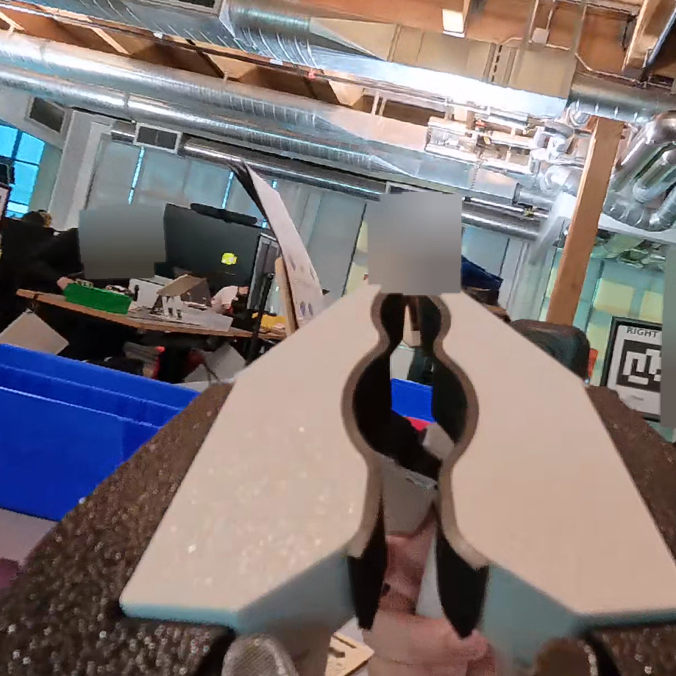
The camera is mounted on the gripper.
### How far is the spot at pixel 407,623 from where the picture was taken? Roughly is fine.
24 cm.

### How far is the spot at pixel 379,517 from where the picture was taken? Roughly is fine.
8 cm.

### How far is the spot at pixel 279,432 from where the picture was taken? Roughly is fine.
9 cm.

